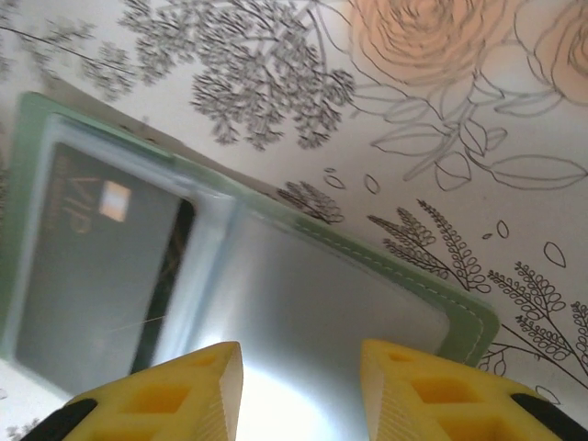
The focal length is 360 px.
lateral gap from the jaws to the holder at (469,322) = right 4.5 cm
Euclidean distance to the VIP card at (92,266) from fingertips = 7.4 cm
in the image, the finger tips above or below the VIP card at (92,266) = below
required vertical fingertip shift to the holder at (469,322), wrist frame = up 0.7 cm
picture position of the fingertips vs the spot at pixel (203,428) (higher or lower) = higher
